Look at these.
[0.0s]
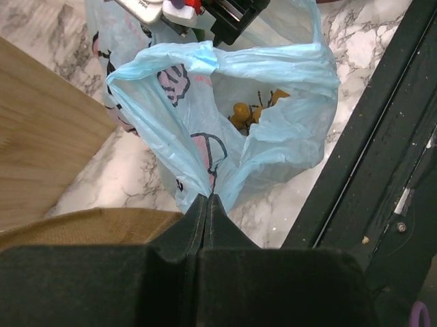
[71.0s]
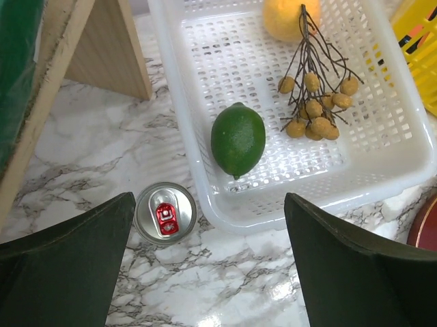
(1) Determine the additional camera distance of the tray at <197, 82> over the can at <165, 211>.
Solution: 165 millimetres
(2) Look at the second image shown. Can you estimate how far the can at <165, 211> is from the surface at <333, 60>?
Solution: 282 millimetres
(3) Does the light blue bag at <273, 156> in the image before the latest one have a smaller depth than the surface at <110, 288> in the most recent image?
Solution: no
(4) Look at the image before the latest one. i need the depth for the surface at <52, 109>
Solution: 274 millimetres
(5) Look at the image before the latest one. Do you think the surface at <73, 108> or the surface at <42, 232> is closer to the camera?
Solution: the surface at <42, 232>
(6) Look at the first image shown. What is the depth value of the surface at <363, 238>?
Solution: 332 millimetres
